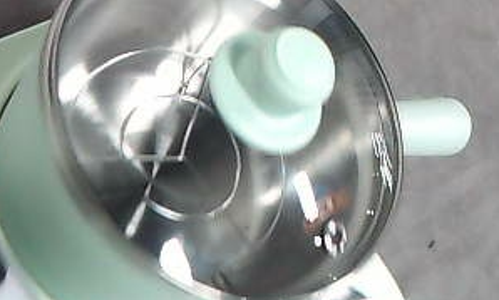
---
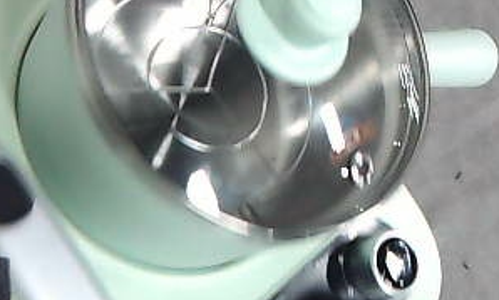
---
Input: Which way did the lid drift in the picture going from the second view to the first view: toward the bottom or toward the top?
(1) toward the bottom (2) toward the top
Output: (1) toward the bottom
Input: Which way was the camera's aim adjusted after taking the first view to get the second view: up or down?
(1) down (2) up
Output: (1) down
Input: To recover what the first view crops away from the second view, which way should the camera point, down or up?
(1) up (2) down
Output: (2) down
